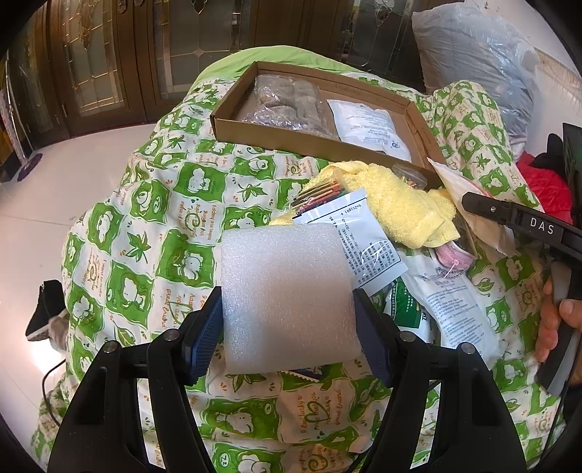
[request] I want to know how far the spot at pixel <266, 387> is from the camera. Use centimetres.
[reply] 12.2 cm
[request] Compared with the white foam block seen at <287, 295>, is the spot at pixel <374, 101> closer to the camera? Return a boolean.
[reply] false
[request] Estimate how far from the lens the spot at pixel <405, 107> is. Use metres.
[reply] 0.326 m
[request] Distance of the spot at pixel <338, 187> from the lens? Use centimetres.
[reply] 19.0 cm
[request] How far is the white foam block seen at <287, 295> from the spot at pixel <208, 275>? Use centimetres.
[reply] 7.0 cm
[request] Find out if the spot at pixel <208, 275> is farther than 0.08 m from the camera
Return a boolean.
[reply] true
